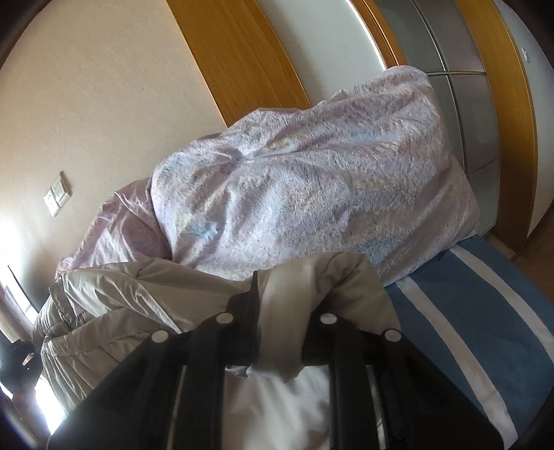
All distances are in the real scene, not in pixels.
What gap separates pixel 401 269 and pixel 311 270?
269 mm

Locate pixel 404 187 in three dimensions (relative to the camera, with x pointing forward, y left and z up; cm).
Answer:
(25.7, -18.1, 5.4)

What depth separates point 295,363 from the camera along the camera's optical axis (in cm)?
7.9

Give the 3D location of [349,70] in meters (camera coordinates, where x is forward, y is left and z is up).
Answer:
(0.324, -0.148, 0.313)

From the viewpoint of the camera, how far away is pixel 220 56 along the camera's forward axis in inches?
11.60

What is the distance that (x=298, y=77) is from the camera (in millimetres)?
326

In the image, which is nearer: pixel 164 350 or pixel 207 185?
pixel 164 350

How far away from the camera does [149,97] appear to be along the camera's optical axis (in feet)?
1.078

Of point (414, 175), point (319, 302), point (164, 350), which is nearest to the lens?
point (164, 350)

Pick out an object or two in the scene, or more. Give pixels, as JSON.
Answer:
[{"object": "wardrobe", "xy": [461, 87]}]

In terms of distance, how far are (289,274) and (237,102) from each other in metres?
0.356

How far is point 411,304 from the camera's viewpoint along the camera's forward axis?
25.7cm

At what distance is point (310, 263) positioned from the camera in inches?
4.07

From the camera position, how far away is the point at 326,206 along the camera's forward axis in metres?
0.264

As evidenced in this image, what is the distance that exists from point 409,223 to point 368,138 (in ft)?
0.437

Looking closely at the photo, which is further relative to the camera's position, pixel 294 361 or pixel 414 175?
pixel 414 175

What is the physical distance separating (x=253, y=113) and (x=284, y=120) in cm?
5.6

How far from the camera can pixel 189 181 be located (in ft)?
0.987
